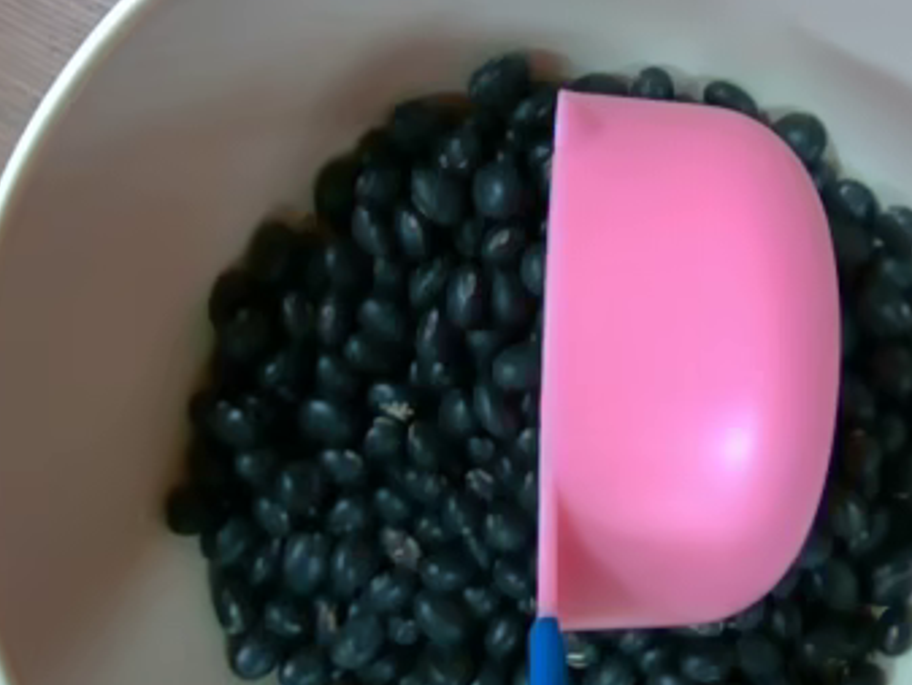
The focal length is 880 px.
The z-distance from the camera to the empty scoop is 106 millimetres.
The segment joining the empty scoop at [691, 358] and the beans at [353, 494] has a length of 80 millimetres.
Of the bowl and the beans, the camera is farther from the beans.
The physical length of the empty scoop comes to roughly 71 millimetres.
